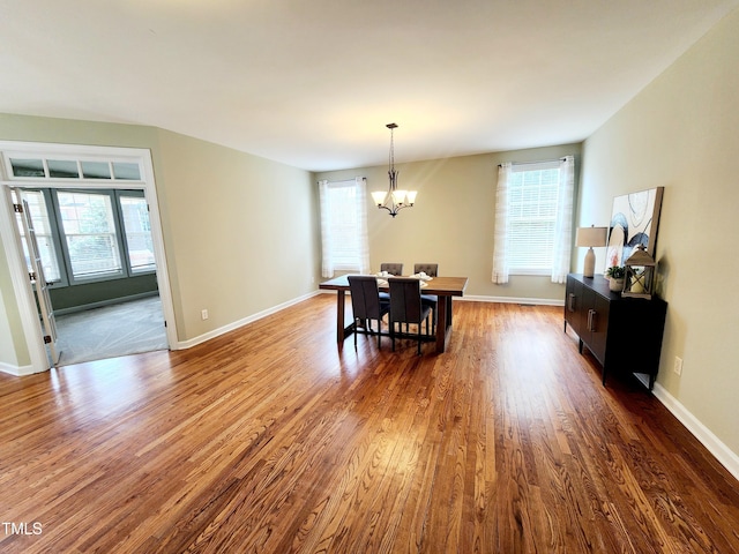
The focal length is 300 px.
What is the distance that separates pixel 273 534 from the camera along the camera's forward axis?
1.46 metres

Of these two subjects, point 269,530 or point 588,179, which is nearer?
point 269,530

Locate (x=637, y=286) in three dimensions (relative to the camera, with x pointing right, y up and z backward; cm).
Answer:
(230, -8, -260)

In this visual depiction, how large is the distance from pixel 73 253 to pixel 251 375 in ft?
17.7

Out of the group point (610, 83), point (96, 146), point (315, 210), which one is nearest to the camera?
point (610, 83)

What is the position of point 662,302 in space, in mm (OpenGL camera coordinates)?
(2344, -208, -2430)

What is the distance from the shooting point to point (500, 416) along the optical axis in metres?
2.33

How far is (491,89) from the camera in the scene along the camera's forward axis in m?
2.72

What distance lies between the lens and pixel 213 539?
1449mm

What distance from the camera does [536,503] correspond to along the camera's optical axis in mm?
1583

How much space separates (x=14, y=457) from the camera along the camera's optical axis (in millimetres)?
2037

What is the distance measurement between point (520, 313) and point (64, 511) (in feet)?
17.3

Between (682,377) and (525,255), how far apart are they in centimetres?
336

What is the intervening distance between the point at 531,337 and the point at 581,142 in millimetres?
3208

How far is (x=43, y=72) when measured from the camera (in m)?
2.20

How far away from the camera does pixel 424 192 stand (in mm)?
5773

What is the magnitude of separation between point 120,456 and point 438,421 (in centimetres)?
220

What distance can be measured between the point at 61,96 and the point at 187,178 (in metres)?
1.29

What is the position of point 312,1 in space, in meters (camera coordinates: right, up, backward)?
(-0.31, 1.48, -1.63)

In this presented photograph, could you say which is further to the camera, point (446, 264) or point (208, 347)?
point (446, 264)

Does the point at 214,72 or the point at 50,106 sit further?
the point at 50,106

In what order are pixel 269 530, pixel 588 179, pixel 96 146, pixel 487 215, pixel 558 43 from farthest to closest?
pixel 487 215 → pixel 588 179 → pixel 96 146 → pixel 558 43 → pixel 269 530

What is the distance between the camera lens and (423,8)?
1.70 m
